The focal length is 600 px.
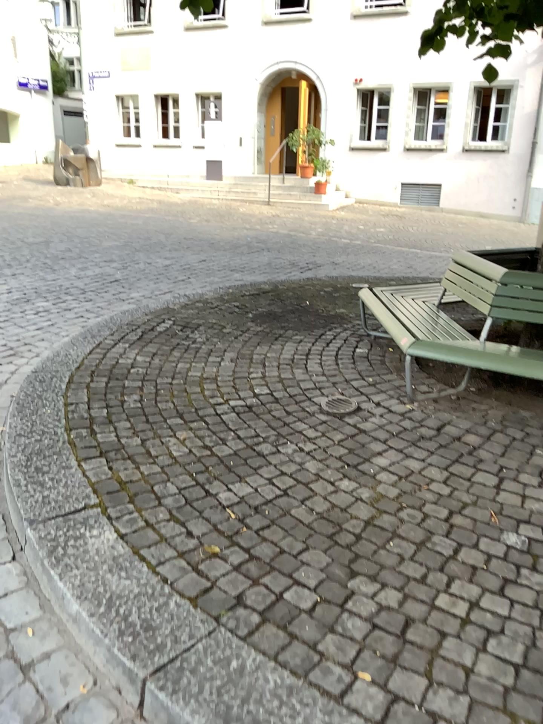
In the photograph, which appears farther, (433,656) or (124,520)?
(124,520)

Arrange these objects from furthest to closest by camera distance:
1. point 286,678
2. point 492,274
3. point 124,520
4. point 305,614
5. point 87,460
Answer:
point 492,274
point 87,460
point 124,520
point 305,614
point 286,678

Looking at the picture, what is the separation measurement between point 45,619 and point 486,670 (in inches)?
51.5

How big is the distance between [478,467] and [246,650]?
1479mm

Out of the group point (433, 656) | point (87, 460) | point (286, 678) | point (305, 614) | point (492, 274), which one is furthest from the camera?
point (492, 274)

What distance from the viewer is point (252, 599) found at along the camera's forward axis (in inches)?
72.8

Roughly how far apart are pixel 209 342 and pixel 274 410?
4.09 feet

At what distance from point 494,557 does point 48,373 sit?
2.64 m

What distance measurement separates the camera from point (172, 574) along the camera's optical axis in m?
1.94

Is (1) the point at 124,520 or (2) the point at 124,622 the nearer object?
(2) the point at 124,622

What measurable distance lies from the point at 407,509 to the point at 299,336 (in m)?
2.35

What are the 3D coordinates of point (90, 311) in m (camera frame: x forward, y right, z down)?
(4.88, -1.49, -0.40)

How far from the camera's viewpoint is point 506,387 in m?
3.70

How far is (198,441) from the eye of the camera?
2879 mm

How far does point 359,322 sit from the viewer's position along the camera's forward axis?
496cm

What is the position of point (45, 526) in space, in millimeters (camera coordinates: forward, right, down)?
(2162, -821, 600)

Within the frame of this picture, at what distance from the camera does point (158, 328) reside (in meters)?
4.59

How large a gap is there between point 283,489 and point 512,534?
900 mm

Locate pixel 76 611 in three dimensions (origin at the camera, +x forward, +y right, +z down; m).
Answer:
(1.79, -0.59, 0.75)

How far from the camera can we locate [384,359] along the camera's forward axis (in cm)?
407

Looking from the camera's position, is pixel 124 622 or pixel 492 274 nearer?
pixel 124 622

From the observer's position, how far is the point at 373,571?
2018mm

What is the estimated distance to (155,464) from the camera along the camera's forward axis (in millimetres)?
2631
